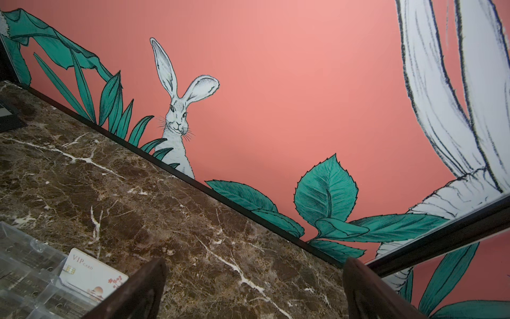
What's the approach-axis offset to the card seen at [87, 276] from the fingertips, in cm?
9.0 cm
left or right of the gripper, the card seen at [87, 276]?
Left
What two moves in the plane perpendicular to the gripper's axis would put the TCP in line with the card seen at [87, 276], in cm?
Left: 22.8 cm / down: 14.9 cm
